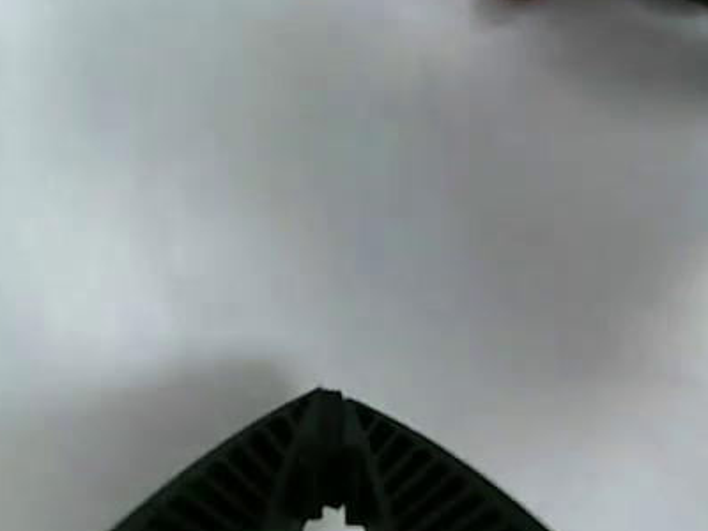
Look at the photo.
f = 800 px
The distance from the camera to the spot at pixel (71, 473) is 14.3 cm.
For the spot at pixel (629, 328) versus the spot at pixel (413, 500), closer to the camera is the spot at pixel (413, 500).
The scene depth at the spot at pixel (664, 206) is 15.2 cm.
The spot at pixel (700, 300) is at a depth of 14.8 cm.
The camera sees the spot at pixel (174, 255) at a depth of 15.0 cm.
The vector from the spot at pixel (174, 255) to the spot at pixel (413, 500) has a length of 6.9 cm.
The spot at pixel (416, 197) lies at roughly 15.3 cm from the camera.
